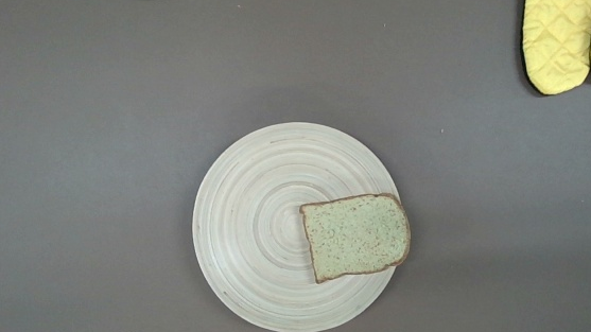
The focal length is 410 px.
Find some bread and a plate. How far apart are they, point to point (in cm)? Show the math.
Bread: at (355, 236), depth ≈ 58.4 cm
Plate: at (267, 227), depth ≈ 62.1 cm
Difference across the image ≈ 12.7 cm
Depth difference = 62.1 - 58.4 = 3.7 cm
Total distance = √(difference across the image² + depth difference²) = √(12.7² + 3.7²) = 13.2 cm
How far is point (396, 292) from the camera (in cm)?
63.7
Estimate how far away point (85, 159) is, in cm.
62.3
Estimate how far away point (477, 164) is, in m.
0.623
